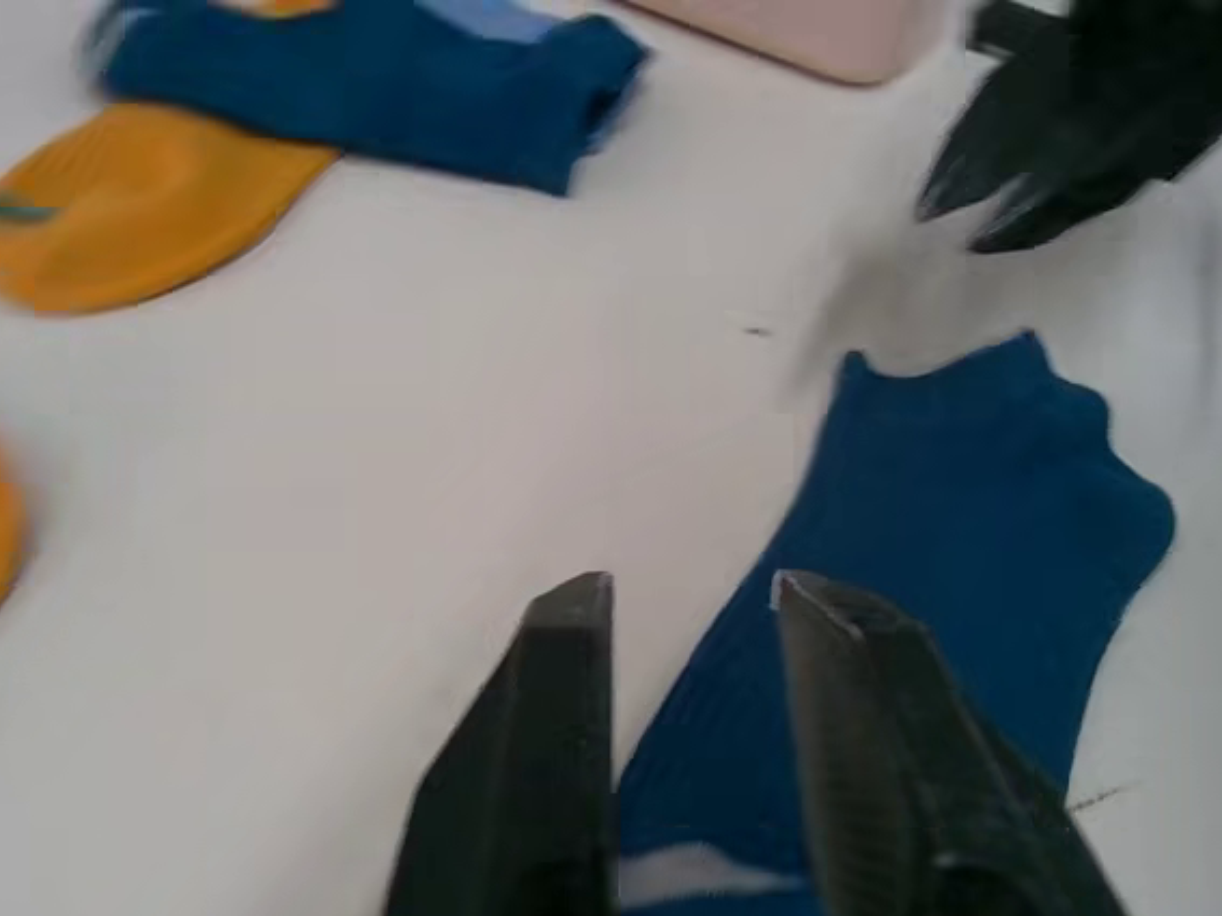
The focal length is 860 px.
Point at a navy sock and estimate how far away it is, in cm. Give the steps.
Pixel: (365, 76)
Edge pixels: (99, 65), (615, 107)
Apparent size = √((615 - 99)² + (107 - 65)²) = 518 px
Real size ≈ 17.6 cm
Distance from the camera = focal length × real size / apparent size = 860 × 17.6 / 518 = 29.2 cm
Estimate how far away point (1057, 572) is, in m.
0.207
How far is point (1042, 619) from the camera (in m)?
0.198
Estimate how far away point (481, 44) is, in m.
0.321
